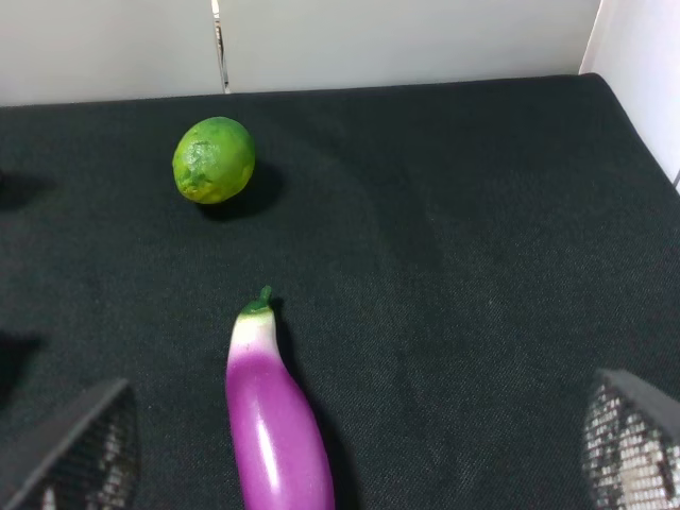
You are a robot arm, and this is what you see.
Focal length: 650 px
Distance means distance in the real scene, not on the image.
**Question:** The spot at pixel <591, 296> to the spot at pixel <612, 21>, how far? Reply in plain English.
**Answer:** 37.1cm or so.

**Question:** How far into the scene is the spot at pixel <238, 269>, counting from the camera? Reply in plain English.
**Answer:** Looks like 50.7cm.

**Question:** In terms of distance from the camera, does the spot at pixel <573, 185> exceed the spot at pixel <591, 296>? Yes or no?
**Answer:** Yes

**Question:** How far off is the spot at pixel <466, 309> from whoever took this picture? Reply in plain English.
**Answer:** The spot at pixel <466, 309> sits about 48.5cm away.

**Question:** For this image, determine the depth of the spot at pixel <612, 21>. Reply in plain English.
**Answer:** Depth: 71.0cm.

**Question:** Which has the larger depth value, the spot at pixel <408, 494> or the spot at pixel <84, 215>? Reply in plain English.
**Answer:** Probably the spot at pixel <84, 215>.

